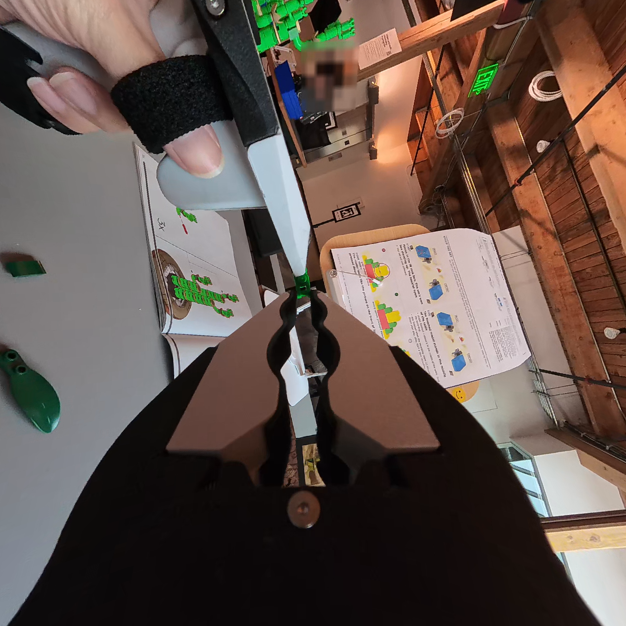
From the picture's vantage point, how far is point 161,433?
0.218ft

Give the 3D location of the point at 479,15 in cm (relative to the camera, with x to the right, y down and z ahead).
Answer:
(160.1, -286.2, 274.3)

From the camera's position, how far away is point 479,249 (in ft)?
1.875

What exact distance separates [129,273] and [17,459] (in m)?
0.141

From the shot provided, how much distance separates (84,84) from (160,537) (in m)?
0.163

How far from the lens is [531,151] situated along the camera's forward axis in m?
3.686

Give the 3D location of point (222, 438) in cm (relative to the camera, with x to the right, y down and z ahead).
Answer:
(-2.2, 3.0, 6.5)

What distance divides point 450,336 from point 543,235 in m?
4.308

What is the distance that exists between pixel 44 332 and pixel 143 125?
0.132 m

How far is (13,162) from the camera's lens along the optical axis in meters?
0.163

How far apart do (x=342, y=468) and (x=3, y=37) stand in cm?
34.9

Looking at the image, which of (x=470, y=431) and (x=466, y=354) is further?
(x=466, y=354)

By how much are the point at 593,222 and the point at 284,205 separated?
432.4cm

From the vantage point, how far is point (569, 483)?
3.382m

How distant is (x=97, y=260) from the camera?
200 millimetres

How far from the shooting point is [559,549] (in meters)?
2.280

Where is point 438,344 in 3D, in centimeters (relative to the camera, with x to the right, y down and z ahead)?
(22.2, 5.7, 49.4)

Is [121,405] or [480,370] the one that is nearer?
[121,405]

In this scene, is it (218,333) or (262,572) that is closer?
(262,572)

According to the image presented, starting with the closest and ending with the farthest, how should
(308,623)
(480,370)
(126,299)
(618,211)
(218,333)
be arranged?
(308,623)
(126,299)
(218,333)
(480,370)
(618,211)

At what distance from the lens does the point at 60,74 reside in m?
0.108

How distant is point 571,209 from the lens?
332.1 cm

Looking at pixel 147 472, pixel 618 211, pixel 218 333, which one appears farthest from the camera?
pixel 618 211
